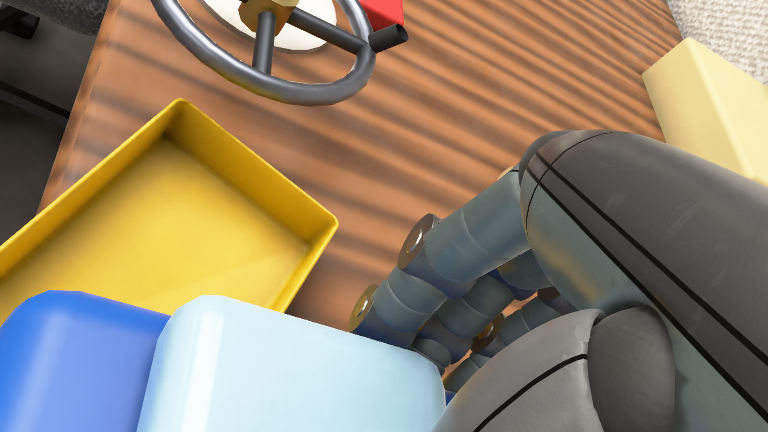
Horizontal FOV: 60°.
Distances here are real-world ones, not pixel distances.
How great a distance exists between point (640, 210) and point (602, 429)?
0.033 metres

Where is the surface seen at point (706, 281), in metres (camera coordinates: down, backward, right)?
(0.008, -0.080, 0.039)

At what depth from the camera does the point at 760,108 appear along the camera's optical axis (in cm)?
101.0

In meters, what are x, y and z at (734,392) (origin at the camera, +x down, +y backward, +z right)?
(0.018, -0.069, 0.036)

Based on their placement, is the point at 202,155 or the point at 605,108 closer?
the point at 202,155

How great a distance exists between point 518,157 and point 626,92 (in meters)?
0.355

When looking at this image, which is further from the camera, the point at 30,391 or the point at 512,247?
the point at 512,247

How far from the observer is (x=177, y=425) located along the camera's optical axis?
133mm

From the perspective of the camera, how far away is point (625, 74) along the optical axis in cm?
102.9

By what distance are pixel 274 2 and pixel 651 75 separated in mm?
756

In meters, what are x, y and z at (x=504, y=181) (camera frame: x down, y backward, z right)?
(-0.008, -0.154, 0.028)

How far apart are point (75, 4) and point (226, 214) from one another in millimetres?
487

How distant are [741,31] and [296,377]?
4.124 feet

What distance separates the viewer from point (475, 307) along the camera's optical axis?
8.25 inches

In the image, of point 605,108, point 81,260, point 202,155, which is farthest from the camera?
point 605,108

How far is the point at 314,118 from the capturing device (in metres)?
0.585

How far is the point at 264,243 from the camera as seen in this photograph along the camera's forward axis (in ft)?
1.575

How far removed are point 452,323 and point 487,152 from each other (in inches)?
20.12

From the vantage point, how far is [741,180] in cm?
9.9

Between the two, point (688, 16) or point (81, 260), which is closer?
point (81, 260)

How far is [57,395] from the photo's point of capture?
0.466 feet

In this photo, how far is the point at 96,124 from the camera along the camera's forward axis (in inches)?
18.09

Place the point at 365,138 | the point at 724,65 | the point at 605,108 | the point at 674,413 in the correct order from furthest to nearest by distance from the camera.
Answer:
the point at 724,65 > the point at 605,108 > the point at 365,138 > the point at 674,413
